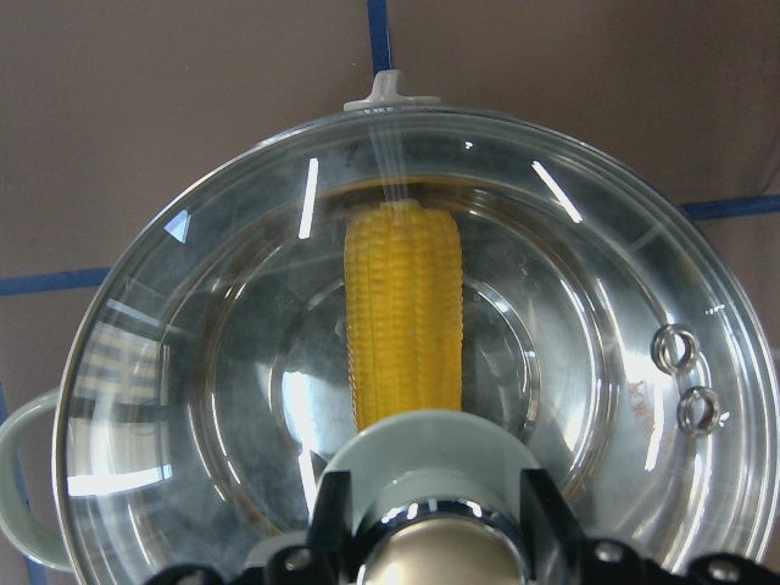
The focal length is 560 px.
Q1. Figure out the three-component gripper-frame offset to the corn at <402, 250>. Measure in inches. Tell me briefly.
A1. 0.3 inches to the left, 2.7 inches up and 2.7 inches forward in the hand's frame.

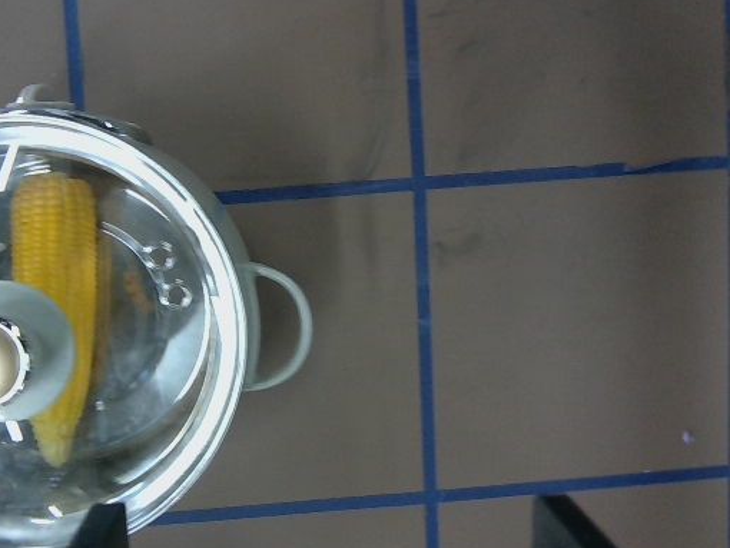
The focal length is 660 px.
Q2. Figure out the three-component gripper-frame offset to the corn at <53, 209>. Measure in inches. Tell me briefly.
A2. 5.6 inches to the left, 2.8 inches up and 9.4 inches forward in the hand's frame.

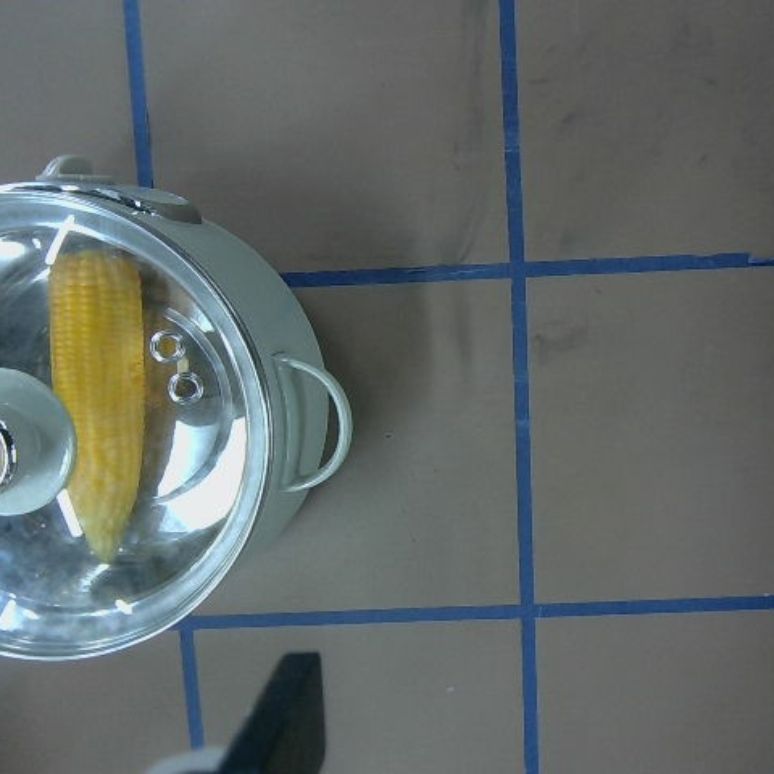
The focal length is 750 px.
Q3. Figure out the three-component gripper-frame offset to the corn at <95, 331>. Measure in inches. Tell me briefly.
A3. 9.1 inches to the left, 2.6 inches up and 10.3 inches forward in the hand's frame.

